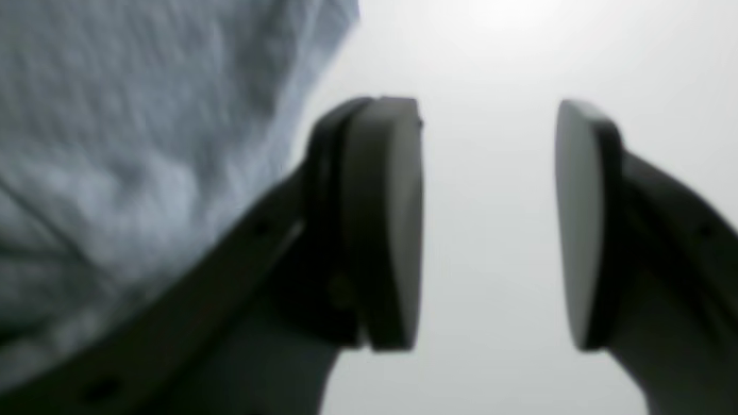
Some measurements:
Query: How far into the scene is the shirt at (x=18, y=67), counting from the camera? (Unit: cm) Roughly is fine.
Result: It's about 18 centimeters away.
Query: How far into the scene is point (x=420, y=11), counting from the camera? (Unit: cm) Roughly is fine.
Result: It's about 24 centimeters away.
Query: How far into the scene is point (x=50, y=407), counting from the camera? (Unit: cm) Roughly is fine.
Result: It's about 6 centimeters away.
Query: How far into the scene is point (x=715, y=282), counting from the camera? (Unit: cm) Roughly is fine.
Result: It's about 6 centimeters away.
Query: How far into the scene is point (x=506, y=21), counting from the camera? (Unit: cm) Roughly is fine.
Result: It's about 25 centimeters away.
